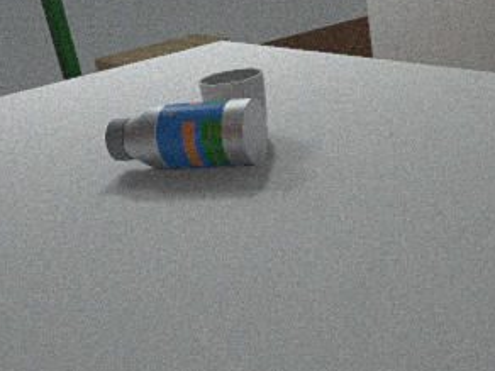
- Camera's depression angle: 20°
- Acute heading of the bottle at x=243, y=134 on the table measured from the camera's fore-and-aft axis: 66°
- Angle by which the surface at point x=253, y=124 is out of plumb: 0°
